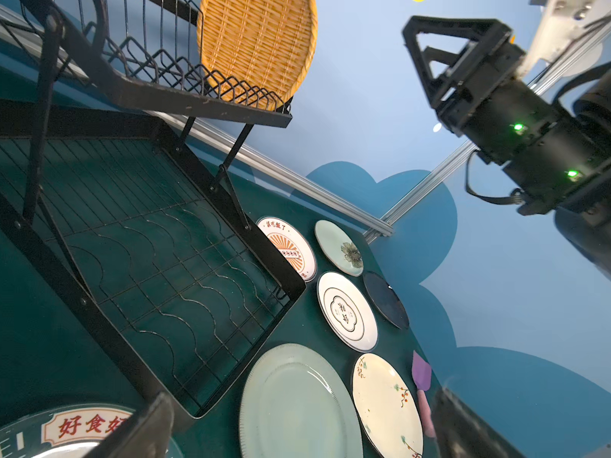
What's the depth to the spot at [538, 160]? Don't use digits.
Twenty-three centimetres.
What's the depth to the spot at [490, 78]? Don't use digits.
Twenty-two centimetres.
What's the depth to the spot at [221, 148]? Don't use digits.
Fifty-six centimetres.
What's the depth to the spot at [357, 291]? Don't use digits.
Sixty-eight centimetres.
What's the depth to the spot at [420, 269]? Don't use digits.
Ninety-one centimetres.
